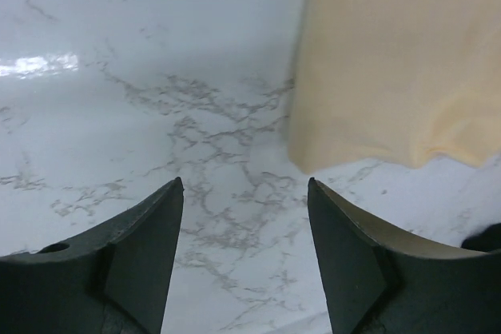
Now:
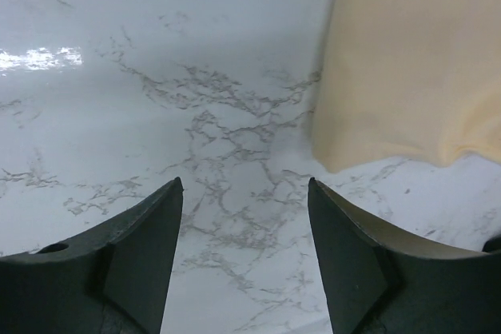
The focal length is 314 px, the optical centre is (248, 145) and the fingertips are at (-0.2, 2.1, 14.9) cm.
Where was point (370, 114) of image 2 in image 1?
[343, 118]
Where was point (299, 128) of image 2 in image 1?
[276, 133]
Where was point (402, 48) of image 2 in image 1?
[370, 56]
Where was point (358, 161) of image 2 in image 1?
[334, 163]
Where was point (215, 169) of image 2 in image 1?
[197, 172]
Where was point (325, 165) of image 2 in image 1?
[302, 167]
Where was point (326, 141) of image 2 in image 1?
[302, 144]
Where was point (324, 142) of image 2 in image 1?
[299, 146]
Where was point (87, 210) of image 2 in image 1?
[74, 212]
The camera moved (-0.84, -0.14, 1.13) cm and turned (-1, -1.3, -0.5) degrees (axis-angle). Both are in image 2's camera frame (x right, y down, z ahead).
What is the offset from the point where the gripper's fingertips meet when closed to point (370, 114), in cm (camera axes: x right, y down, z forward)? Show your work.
Same point in image 1: (343, 118)
Lens distortion: small
With the camera's turn undone = (343, 118) rotated by (1, 1.3, 0.5) degrees = (351, 113)
Shift in x = 351 - 370 = -19 px
Pixels from centre = 351 - 248 = 103 px
Depth = (focal length · move right - pixels from centre · move ahead) / shift = (314 · (-0.84) - 103 · 1.13) / (-19) = (-263.76 - 116.39) / (-19) = -380.15 / (-19) = 20.0 cm
Right of the camera = (x - centre x) · depth / focal length = (370 - 248) · 20.0 / 314 = 7.8 cm
Down from the camera = (y - centre y) · depth / focal length = (114 - 145) · 20.0 / 314 = -2.0 cm
From the fingertips = (right, down, depth) - fingertips = (7.8, -2.0, 20.0) - (-0.2, 2.1, 14.9) = (8.0, -4.1, 5.1) cm
Between the fingers? no
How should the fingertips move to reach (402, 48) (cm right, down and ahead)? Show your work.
Same point in image 1: (370, 56)
Lens distortion: small
With the camera's turn undone = (370, 56) rotated by (1, 1.3, 0.5) degrees = (380, 50)
Shift in x = 380 - 402 = -22 px
Pixels from centre = 380 - 248 = 132 px
Depth = (focal length · move right - pixels from centre · move ahead) / shift = (314 · (-0.84) - 132 · 1.13) / (-22) = (-263.76 - 149.16) / (-22) = -412.92 / (-22) = 18.8 cm
Right of the camera = (x - centre x) · depth / focal length = (402 - 248) · 18.8 / 314 = 9.2 cm
Down from the camera = (y - centre y) · depth / focal length = (48 - 145) · 18.8 / 314 = -5.8 cm
From the fingertips = (right, down, depth) - fingertips = (9.2, -5.8, 18.8) - (-0.2, 2.1, 14.9) = (9.4, -7.9, 3.9) cm
Between the fingers? no
